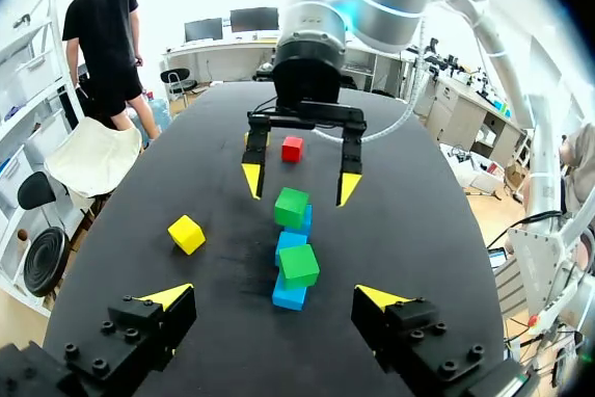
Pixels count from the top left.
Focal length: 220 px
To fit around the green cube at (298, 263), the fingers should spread 3 centimetres.
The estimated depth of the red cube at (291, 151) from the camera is 36 centimetres.
